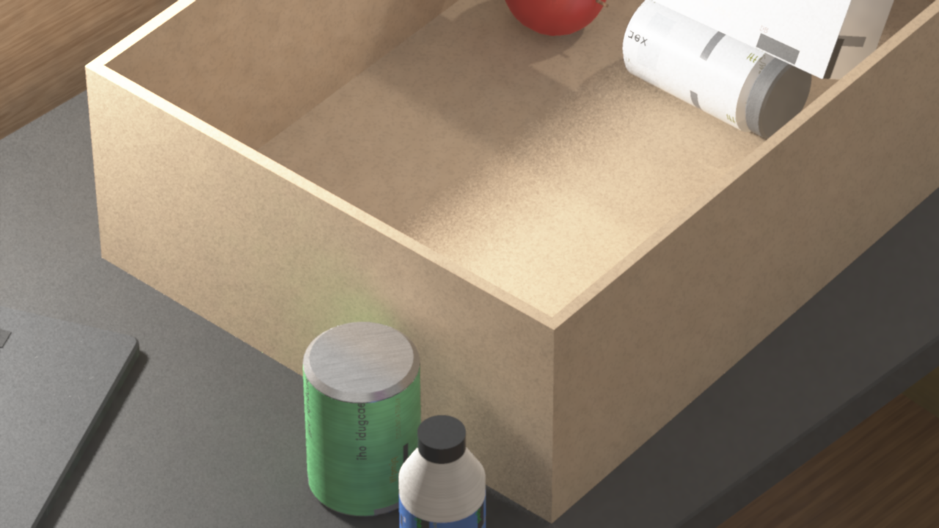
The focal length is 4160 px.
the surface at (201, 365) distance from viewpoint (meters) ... 2.79
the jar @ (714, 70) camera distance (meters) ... 2.92
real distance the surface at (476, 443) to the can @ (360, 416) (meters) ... 0.10
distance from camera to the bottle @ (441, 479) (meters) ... 2.56
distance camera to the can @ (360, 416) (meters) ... 2.61
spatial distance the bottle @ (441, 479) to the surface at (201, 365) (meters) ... 0.29
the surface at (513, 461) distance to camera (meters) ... 2.67
